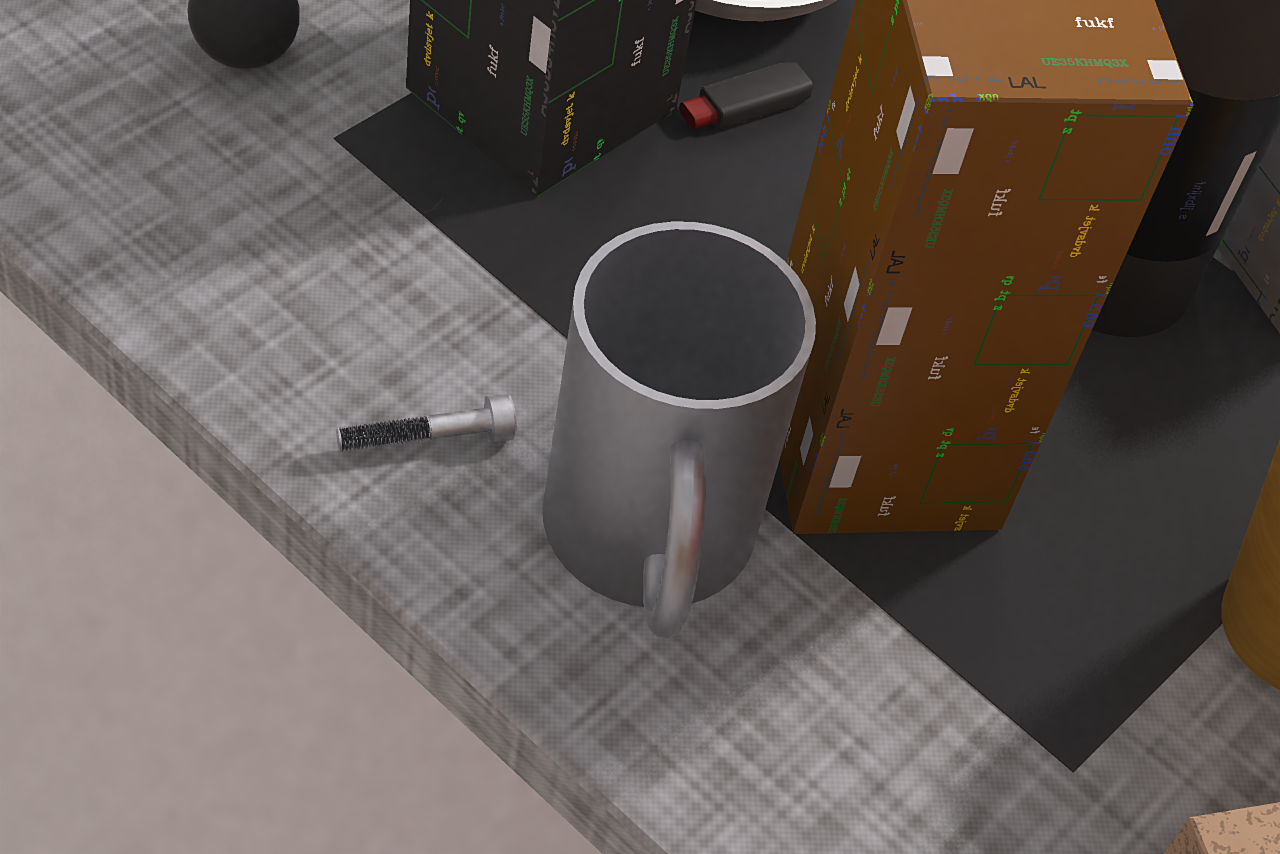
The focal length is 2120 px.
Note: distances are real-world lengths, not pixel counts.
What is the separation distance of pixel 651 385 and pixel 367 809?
3.269 ft

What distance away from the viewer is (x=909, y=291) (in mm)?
586

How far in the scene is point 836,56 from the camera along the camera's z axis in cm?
81.8

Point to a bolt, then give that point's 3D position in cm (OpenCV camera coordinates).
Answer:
(437,426), at (-6.4, 0.0, 67.4)

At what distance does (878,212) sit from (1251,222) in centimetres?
23.9

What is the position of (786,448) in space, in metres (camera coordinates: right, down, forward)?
(0.047, 0.007, 0.684)

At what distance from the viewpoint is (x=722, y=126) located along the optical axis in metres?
0.782

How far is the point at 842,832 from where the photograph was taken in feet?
2.022

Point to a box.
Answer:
(965,246)

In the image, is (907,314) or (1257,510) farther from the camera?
(1257,510)

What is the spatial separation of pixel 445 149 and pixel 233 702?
0.963 metres

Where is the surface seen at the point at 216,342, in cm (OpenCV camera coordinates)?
(-13.9, -2.8, 69.7)

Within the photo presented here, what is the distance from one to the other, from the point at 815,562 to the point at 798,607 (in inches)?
0.73

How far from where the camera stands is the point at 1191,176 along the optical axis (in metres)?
0.684

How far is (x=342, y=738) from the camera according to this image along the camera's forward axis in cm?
163.2

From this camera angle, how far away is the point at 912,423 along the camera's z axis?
0.636 meters

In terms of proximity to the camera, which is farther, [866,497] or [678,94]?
[678,94]

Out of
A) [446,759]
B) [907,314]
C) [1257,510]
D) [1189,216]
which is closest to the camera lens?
[907,314]

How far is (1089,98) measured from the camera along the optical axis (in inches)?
21.01
